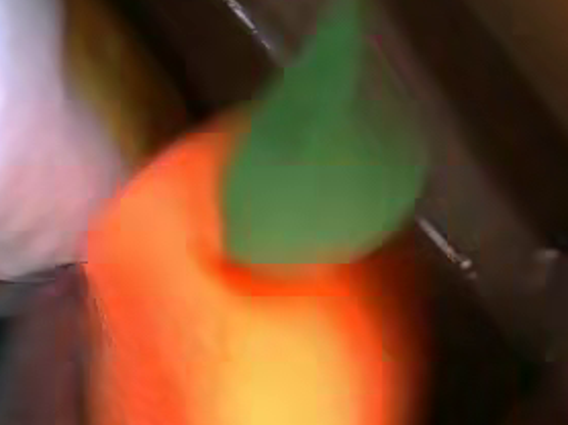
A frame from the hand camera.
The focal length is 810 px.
Question: What's the depth of the orange plush toy at <252, 362> in this frame?
Answer: Approximately 99 mm

Question: Tell me the distance from the camera to the spot at <158, 72>.
Answer: Approximately 149 mm

Question: Is the spot at <1, 78> nearer than 210 mm to the camera or not? True or false?
Answer: True

Question: From the camera, how far is the spot at <299, 340>?
Answer: Approximately 101 mm

Question: Work out how far the spot at <101, 13> is from the camera's viewpoint.
Answer: Approximately 141 mm

Question: distance camera the spot at <268, 340>
Answer: Approximately 100 mm

